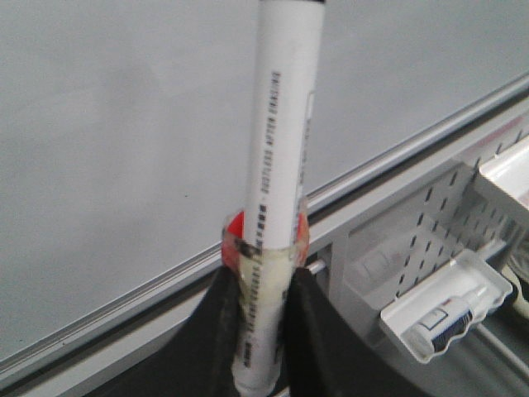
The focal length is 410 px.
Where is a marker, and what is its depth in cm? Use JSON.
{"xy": [291, 24], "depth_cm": 8.8}
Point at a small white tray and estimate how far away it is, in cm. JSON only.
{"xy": [467, 272], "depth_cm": 64.2}
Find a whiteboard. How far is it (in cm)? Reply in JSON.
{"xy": [126, 95], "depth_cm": 17.8}
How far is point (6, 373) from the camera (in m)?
0.232
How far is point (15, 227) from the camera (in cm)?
18.5
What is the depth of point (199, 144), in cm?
21.6
